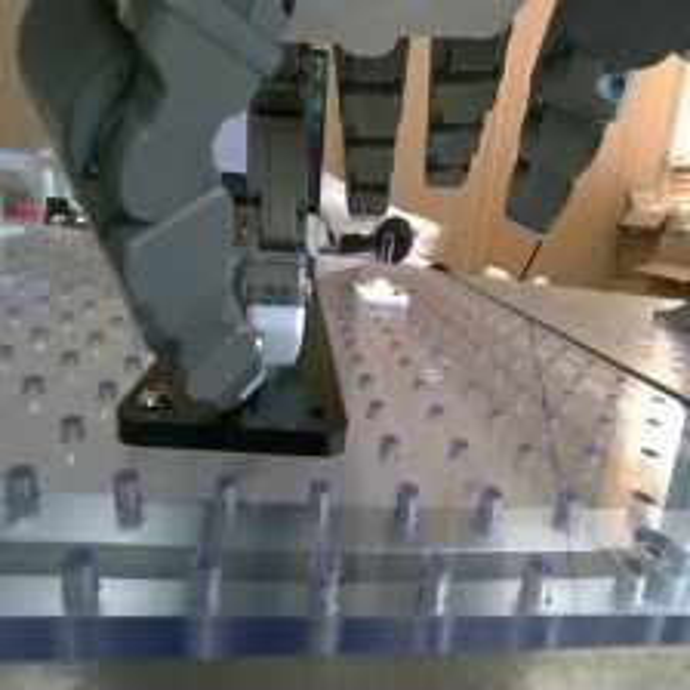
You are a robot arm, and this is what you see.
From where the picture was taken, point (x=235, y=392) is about 12.3 centimetres away.
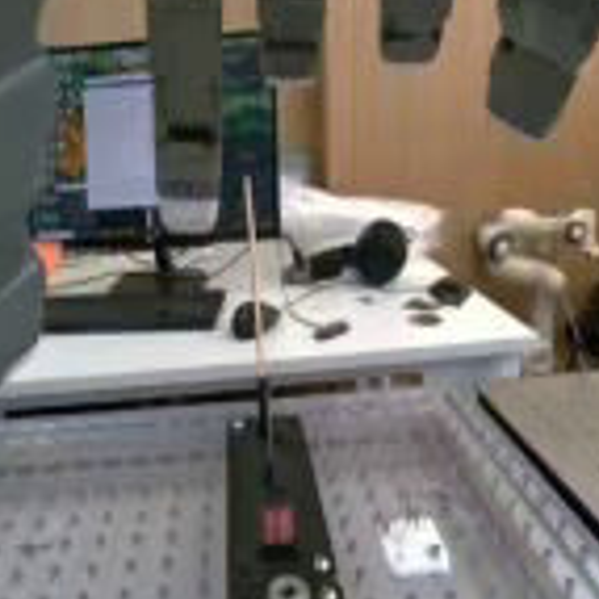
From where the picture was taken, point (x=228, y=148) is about 118.0 centimetres away.
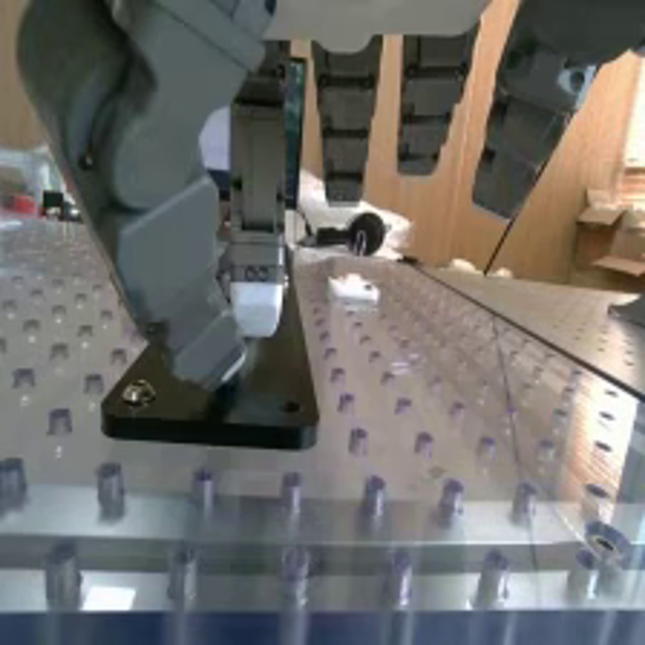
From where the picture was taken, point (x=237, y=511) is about 10.2 centimetres away.
